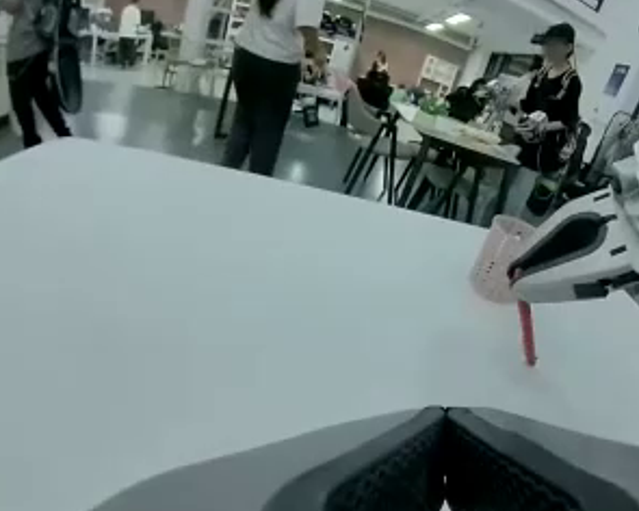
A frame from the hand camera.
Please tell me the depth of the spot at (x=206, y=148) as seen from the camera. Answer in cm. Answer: Around 284.3 cm
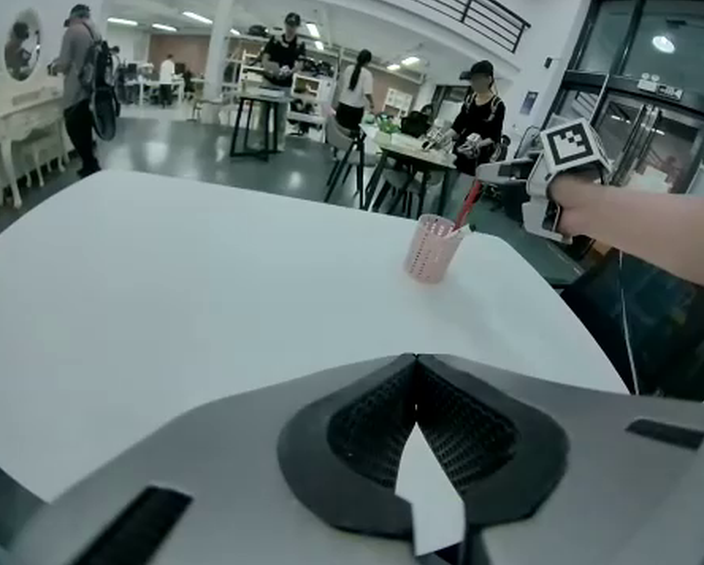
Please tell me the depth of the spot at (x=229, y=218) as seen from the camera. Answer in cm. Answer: Around 45.0 cm
